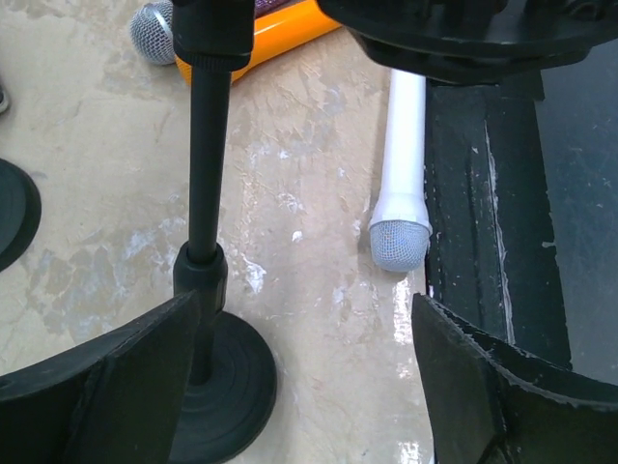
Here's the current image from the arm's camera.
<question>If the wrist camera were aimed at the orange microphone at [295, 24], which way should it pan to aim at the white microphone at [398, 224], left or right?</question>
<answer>right</answer>
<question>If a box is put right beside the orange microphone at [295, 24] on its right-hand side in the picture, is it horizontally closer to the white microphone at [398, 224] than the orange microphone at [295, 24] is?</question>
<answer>yes</answer>
